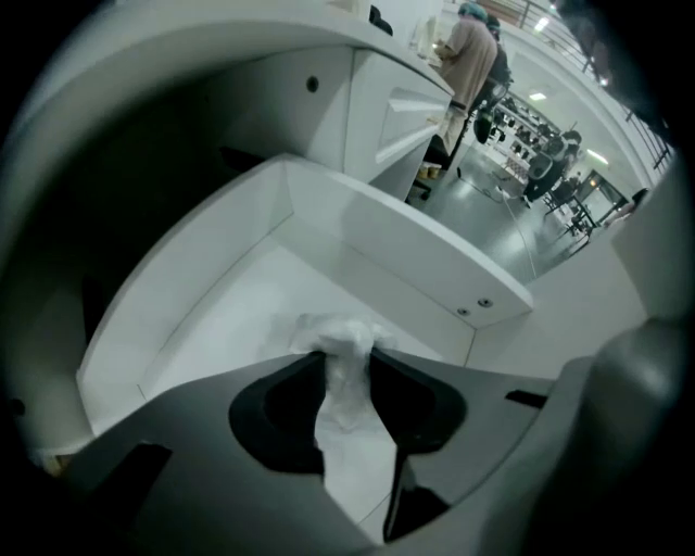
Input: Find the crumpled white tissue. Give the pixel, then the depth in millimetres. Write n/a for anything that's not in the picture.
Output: (x=345, y=351), 92 mm
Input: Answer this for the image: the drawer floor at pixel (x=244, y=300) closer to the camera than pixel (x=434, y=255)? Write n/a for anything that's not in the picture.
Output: Nope.
